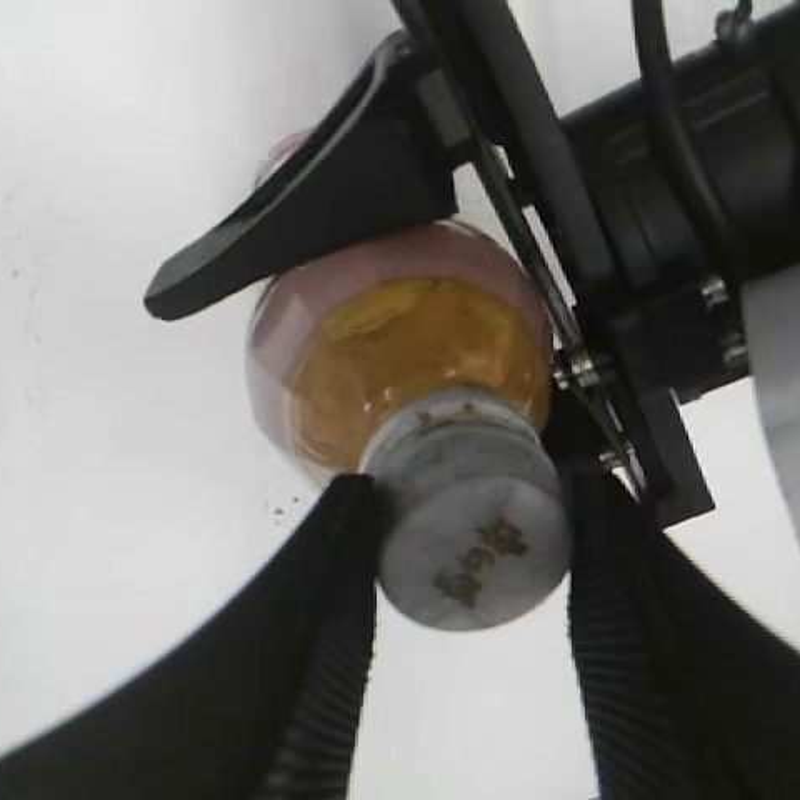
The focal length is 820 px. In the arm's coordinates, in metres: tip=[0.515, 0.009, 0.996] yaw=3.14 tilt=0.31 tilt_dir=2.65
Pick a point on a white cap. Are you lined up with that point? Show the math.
White cap: pixel (474, 537)
Going straight down, the gripper lands at: (477, 541)
Offset right in the picture ≈ -0.002 m
Offset up in the picture ≈ 0.004 m
Picture right, in the arm's axes = (cos(yaw), sin(yaw)) = (cos(3.14), sin(3.14)) = (-1.000, 0.002)
Picture up, in the arm's axes = (-sin(yaw), cos(yaw)) = (-0.002, -1.000)
Move = offset right × picture right + offset up × picture up = -0.002 × (-1.000, 0.002) + 0.004 × (-0.002, -1.000) = (0.002, -0.004) m
New position = tip + move = (0.515, 0.009) + (0.002, -0.004) = (0.517, 0.005) m
Distance to move = √(0.002² + (-0.004)²) = 0.004 m
Lined up (within 0.02 m)? 0.004 < 0.02, so yes
